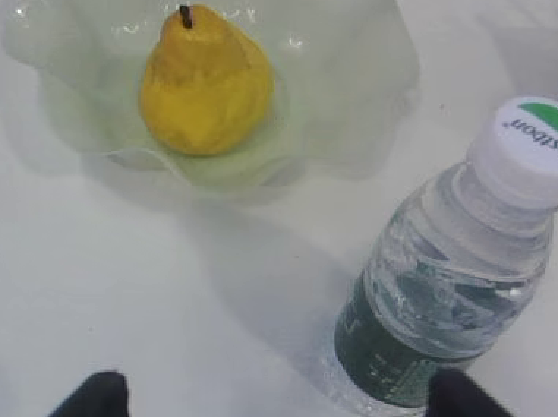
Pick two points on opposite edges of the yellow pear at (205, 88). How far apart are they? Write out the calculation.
Physical span ≈ 6.6 cm
Endpoints: (152, 52), (256, 124)
Apparent span = √((256 - 152)² + (124 - 52)²) = 126 px
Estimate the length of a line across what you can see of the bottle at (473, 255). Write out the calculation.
Physical span ≈ 5.6 cm
Endpoints: (404, 200), (529, 300)
Apparent span = √((529 - 404)² + (300 - 200)²) = 160 px
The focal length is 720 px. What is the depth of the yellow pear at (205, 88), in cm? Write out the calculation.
Distance = focal length × physical span / apparent span = 720 × 6.6 / 126 = 37.7 cm
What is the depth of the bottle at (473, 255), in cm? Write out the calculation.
Distance = focal length × physical span / apparent span = 720 × 5.6 / 160 = 25.2 cm
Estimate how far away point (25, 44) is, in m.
0.373
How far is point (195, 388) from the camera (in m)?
0.337
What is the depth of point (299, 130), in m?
0.424
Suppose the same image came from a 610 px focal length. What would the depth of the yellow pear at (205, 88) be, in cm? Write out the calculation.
Distance = focal length × physical span / apparent span = 610 × 6.6 / 126 = 32.0 cm
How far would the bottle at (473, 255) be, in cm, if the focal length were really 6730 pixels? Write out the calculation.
Distance = focal length × physical span / apparent span = 6730 × 5.6 / 160 = 235.6 cm
